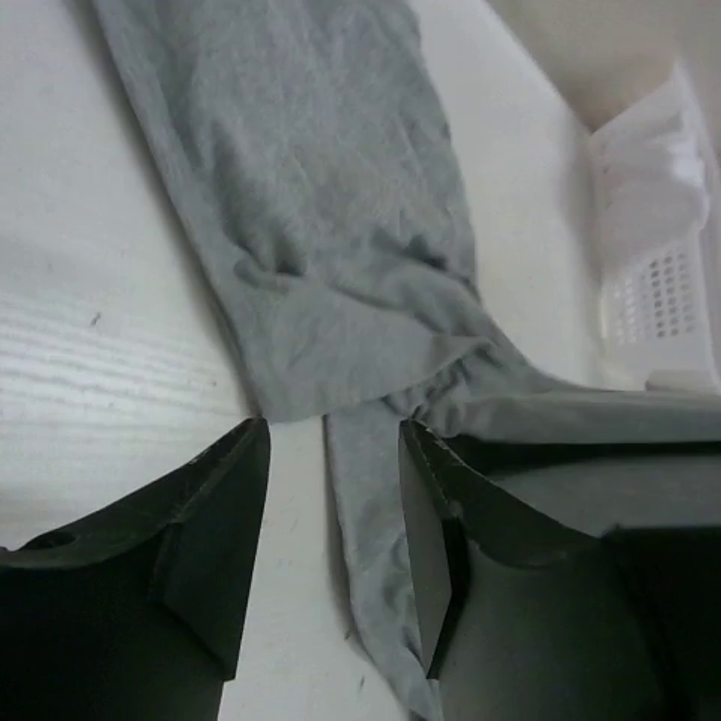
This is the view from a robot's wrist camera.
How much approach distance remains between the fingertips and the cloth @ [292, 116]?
21 cm
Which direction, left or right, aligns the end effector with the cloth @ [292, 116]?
left
